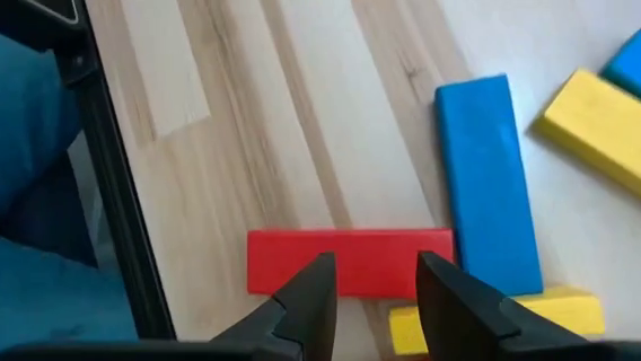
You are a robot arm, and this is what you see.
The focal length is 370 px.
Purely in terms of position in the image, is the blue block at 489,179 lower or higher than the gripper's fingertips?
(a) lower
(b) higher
(b)
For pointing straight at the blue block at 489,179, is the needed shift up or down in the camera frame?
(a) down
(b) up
(b)
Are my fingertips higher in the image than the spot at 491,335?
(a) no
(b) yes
(b)
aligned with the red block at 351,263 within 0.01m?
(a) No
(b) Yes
(a)
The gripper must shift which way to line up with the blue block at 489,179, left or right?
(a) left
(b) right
(b)
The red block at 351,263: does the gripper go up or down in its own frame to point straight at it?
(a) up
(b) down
(b)
